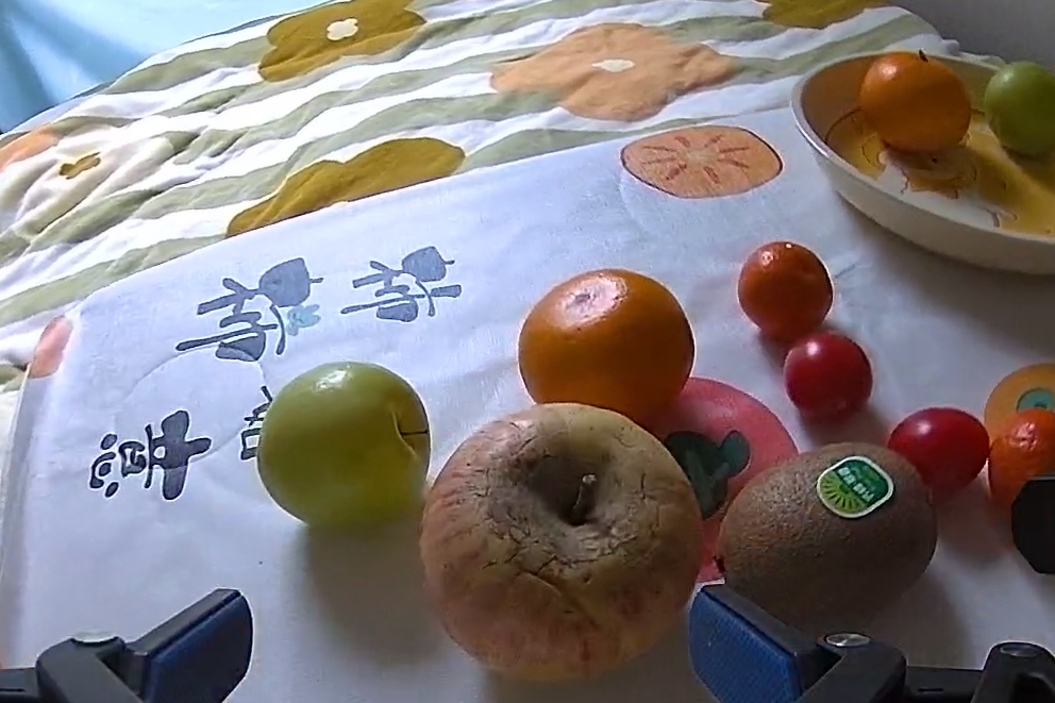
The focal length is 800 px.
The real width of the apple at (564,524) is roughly 69mm.
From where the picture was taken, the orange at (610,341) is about 246mm away.
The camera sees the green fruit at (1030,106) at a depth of 313mm.
